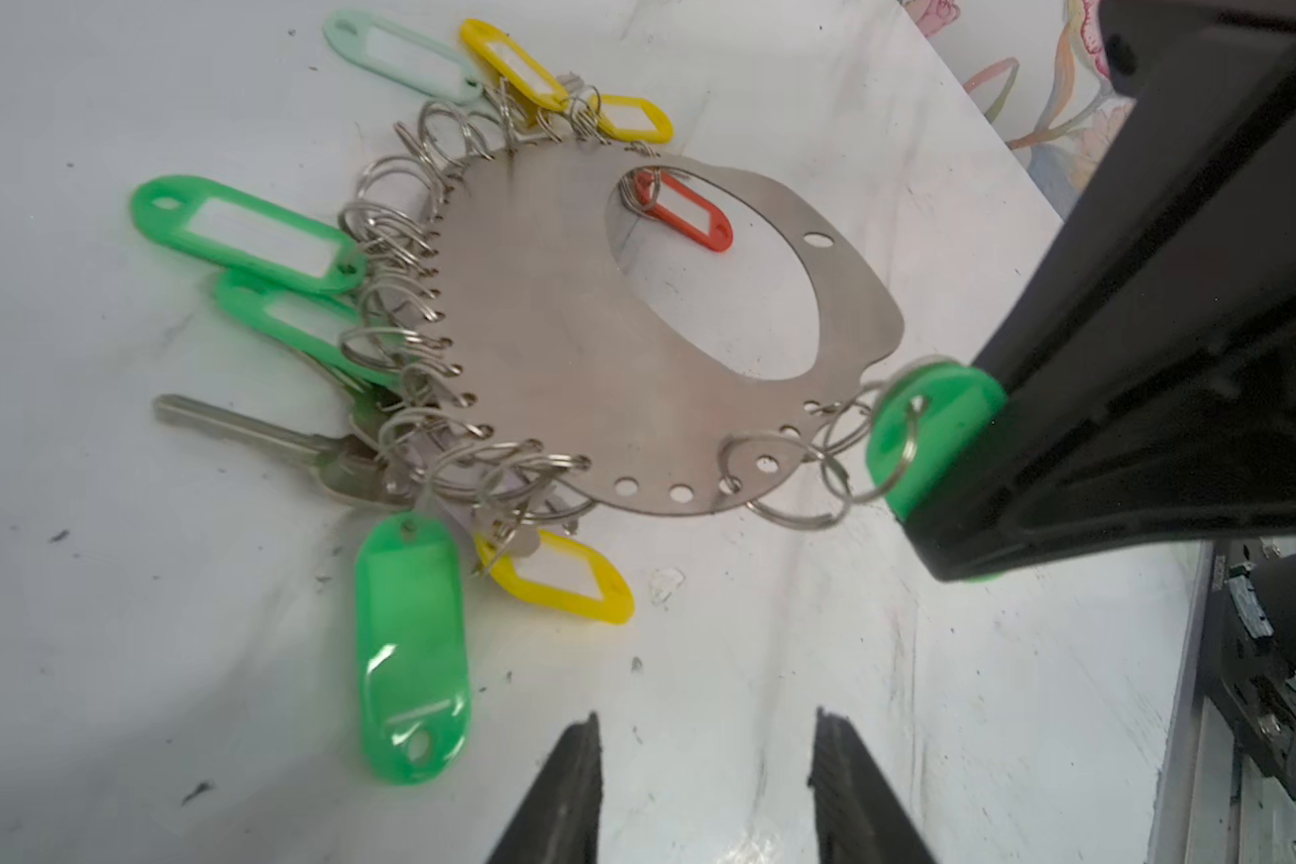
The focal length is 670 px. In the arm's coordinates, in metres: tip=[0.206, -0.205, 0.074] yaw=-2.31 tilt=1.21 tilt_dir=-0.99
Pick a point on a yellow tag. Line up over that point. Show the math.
Yellow tag: at (486, 40)
Going straight down, the gripper lands at: (523, 825)
Gap right in the image ≈ -0.057 m
Gap up in the image ≈ 0.224 m
Image right, in the arm's axes = (cos(yaw), sin(yaw)) = (cos(-2.31), sin(-2.31)) = (-0.674, -0.739)
Image up, in the arm's axes = (-sin(yaw), cos(yaw)) = (0.739, -0.674)
Move = gap right · image right + gap up · image up = -0.057 · (-0.674, -0.739) + 0.224 · (0.739, -0.674) = (0.204, -0.109) m
New position = tip + move = (0.206, -0.205) + (0.204, -0.109) = (0.410, -0.314) m
Length of the move = √(0.204² + (-0.109)²) = 0.231 m
Lined up before moving (within 0.02 m)? 0.231 ≥ 0.02, so no
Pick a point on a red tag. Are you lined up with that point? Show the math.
Red tag: at (716, 238)
Going straight down, the gripper lands at: (523, 825)
Gap right in the image ≈ 0.049 m
Gap up in the image ≈ 0.197 m
Image right, in the arm's axes = (cos(yaw), sin(yaw)) = (cos(-2.31), sin(-2.31)) = (-0.674, -0.739)
Image up, in the arm's axes = (-sin(yaw), cos(yaw)) = (0.739, -0.674)
Move = gap right · image right + gap up · image up = 0.049 · (-0.674, -0.739) + 0.197 · (0.739, -0.674) = (0.113, -0.169) m
New position = tip + move = (0.206, -0.205) + (0.113, -0.169) = (0.319, -0.374) m
Length of the move = √(0.113² + (-0.169)²) = 0.203 m
Lined up (within 0.02 m)? 0.203 ≥ 0.02, so no
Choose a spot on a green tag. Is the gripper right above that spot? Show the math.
Green tag: at (201, 217)
Going straight down, the gripper lands at: (523, 825)
Gap right in the image ≈ -0.100 m
Gap up in the image ≈ 0.110 m
Image right, in the arm's axes = (cos(yaw), sin(yaw)) = (cos(-2.31), sin(-2.31)) = (-0.674, -0.739)
Image up, in the arm's axes = (-sin(yaw), cos(yaw)) = (0.739, -0.674)
Move = gap right · image right + gap up · image up = -0.100 · (-0.674, -0.739) + 0.110 · (0.739, -0.674) = (0.149, 0.000) m
New position = tip + move = (0.206, -0.205) + (0.149, 0.000) = (0.355, -0.205) m
Length of the move = √(0.149² + 0.000²) = 0.149 m
Lined up (within 0.02 m)? 0.149 ≥ 0.02, so no
